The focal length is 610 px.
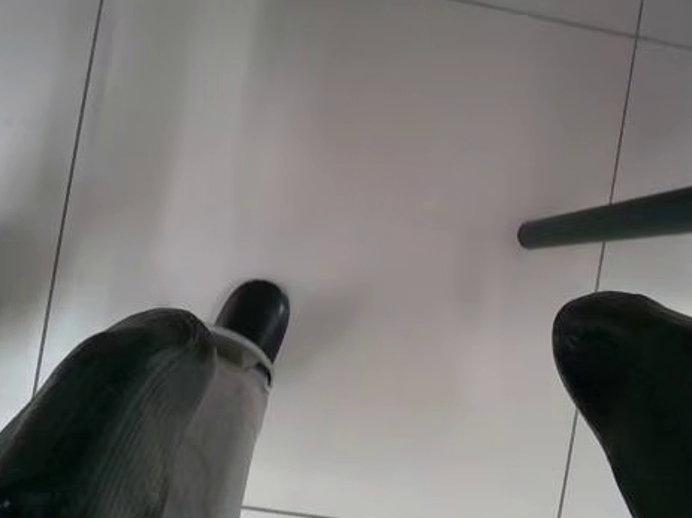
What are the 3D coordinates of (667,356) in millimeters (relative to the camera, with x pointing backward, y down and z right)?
(-75, 12, 40)

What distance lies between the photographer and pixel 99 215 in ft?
1.928

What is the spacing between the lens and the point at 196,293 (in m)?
0.590

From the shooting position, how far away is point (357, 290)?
606mm

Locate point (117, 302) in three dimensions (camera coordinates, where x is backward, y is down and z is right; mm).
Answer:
(-584, 42, -223)

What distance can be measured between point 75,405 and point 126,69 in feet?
1.974

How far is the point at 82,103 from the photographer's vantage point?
0.593 meters

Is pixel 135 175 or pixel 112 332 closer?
pixel 112 332

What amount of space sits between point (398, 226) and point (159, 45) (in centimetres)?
29.9

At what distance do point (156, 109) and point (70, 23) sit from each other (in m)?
0.120

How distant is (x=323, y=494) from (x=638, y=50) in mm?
570

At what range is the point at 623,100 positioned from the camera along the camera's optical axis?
2.111 feet

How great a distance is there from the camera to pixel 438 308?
612 millimetres

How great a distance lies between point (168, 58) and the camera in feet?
1.973

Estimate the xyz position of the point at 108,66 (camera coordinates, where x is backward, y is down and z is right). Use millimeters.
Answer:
(-597, -192, -236)

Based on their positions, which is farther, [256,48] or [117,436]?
[256,48]

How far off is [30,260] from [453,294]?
1.371 feet

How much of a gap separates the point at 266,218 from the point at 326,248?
0.217 ft

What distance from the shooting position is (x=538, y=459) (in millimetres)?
624

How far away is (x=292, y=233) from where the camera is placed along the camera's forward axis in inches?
23.70
